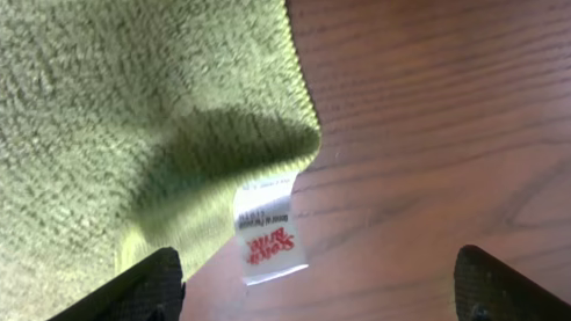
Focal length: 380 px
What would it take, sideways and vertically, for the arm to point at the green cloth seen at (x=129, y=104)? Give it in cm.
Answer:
5.6 to the left / 3.3 up
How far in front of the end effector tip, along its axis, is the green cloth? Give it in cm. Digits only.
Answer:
3.6
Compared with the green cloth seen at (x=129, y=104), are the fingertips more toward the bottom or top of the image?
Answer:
bottom
